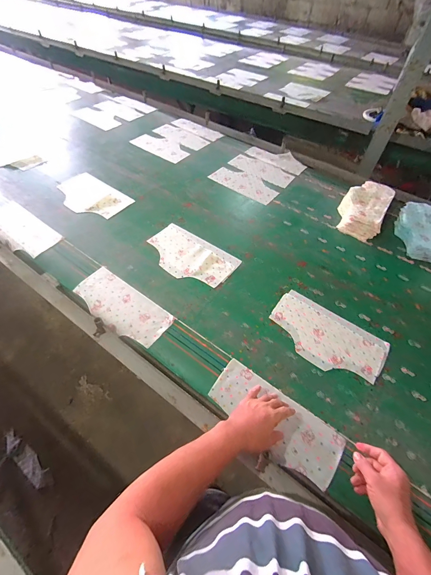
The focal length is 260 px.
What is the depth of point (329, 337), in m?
0.76
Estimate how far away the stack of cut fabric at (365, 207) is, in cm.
109.3
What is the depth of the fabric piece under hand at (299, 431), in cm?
63.5
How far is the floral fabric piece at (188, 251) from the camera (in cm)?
91.8
